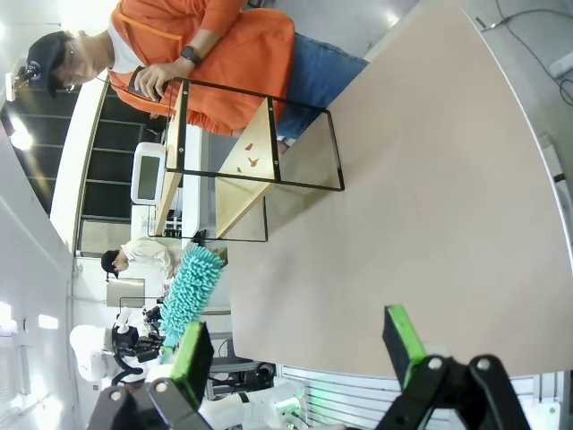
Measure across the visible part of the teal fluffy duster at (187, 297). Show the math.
Real span ≈ 10.1 cm
Opposite edges: (169, 289), (205, 306)
Apparent span = √((205 − 169)² + (306 − 289)²) = 40 px
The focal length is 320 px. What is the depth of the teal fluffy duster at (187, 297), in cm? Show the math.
Depth = focal length × real span ÷ apparent span = 320 × 10.1 ÷ 40 = 80.8 cm
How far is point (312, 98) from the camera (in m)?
0.879
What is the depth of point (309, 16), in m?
2.626
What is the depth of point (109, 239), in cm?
572.0
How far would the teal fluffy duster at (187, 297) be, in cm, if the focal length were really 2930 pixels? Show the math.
Depth = focal length × real span ÷ apparent span = 2930 × 10.1 ÷ 40 = 739.8 cm
